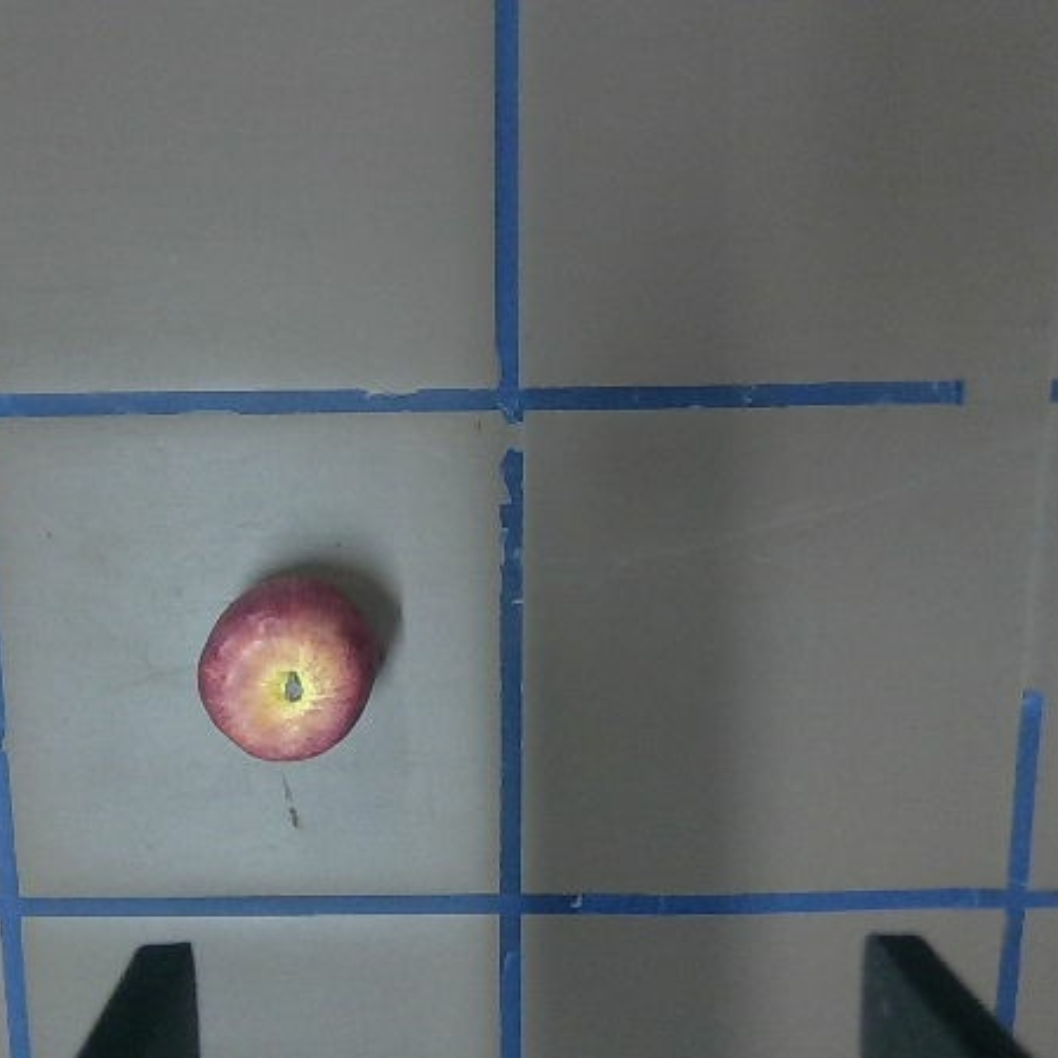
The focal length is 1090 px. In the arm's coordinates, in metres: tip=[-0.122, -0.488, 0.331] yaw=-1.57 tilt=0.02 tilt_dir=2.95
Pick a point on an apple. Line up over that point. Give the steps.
Apple: at (286, 670)
Going straight down, the gripper lands at: (472, 599)
Gap right in the picture ≈ -0.076 m
Gap up in the picture ≈ -0.018 m
Picture right, in the arm's axes = (cos(yaw), sin(yaw)) = (cos(-1.57), sin(-1.57)) = (0.001, -1.000)
Picture up, in the arm's axes = (-sin(yaw), cos(yaw)) = (1.000, 0.001)
Move = gap right · picture right + gap up · picture up = -0.076 · (0.001, -1.000) + (-0.018) · (1.000, 0.001) = (-0.018, 0.076) m
New position = tip + move = (-0.122, -0.488) + (-0.018, 0.076) = (-0.140, -0.412) m
Distance to move = √((-0.018)² + 0.076²) = 0.078 m
Lined up before moving (within 0.02 m)? 0.078 ≥ 0.02, so no
